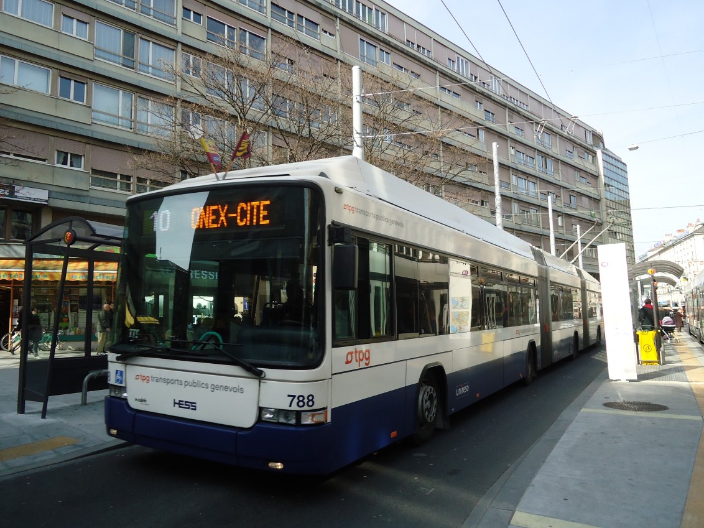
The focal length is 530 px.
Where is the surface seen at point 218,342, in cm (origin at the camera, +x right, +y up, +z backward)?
(-117, -69, -464)

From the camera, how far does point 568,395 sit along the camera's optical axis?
1050cm

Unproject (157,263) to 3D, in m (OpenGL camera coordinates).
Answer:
(-1.87, 0.01, -5.09)

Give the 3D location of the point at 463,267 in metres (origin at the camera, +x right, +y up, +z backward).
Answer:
(1.64, -0.05, -7.87)

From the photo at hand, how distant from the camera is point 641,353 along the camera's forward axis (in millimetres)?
14308

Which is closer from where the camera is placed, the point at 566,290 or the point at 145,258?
the point at 145,258

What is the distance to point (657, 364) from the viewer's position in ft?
47.0

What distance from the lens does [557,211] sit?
55.0 m

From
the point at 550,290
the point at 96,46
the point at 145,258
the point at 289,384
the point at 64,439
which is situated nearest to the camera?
the point at 289,384

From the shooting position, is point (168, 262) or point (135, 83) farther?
point (135, 83)

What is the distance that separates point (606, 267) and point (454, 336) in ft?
19.3

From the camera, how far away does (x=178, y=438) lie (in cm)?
472

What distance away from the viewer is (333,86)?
1756 cm

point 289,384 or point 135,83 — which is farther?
point 135,83

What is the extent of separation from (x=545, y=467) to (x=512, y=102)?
149 feet

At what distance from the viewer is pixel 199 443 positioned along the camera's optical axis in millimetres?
4584

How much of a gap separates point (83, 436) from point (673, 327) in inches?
976

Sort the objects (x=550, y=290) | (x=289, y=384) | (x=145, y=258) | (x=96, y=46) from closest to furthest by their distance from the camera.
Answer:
(x=289, y=384) → (x=145, y=258) → (x=550, y=290) → (x=96, y=46)

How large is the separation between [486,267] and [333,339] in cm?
506

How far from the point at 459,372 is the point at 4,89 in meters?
19.4

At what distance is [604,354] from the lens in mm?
19430

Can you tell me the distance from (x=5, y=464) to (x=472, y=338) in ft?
20.2

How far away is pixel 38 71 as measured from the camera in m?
20.2
